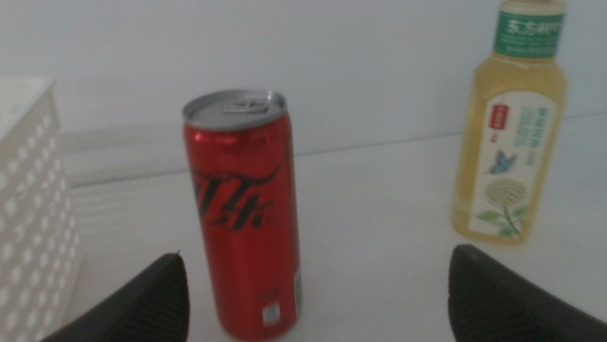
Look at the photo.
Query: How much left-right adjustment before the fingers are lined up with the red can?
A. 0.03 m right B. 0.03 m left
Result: B. 0.03 m left
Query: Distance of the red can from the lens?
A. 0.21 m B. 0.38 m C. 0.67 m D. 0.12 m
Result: A. 0.21 m
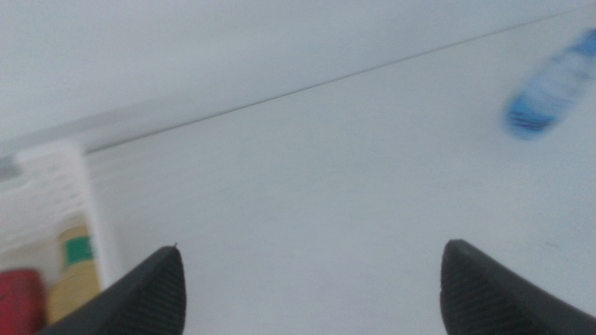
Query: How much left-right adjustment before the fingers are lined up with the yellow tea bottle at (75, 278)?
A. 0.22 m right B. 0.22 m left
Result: B. 0.22 m left
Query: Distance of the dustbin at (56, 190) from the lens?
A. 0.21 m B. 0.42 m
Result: B. 0.42 m
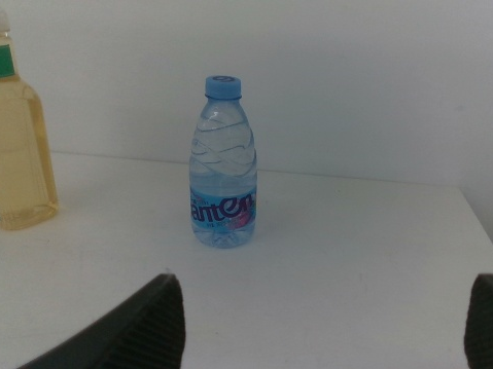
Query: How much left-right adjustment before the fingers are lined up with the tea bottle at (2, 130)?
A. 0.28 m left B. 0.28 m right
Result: A. 0.28 m left
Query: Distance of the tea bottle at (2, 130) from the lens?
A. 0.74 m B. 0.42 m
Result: B. 0.42 m
